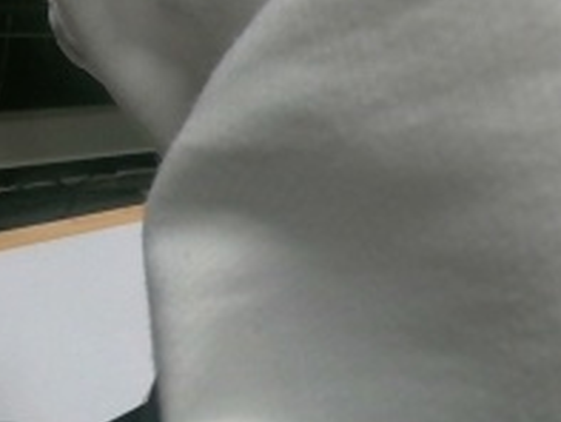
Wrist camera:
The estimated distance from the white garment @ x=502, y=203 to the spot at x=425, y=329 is 15 mm.
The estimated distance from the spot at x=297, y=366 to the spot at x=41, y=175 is 1821 mm.
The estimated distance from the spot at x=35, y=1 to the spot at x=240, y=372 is 1161 mm.
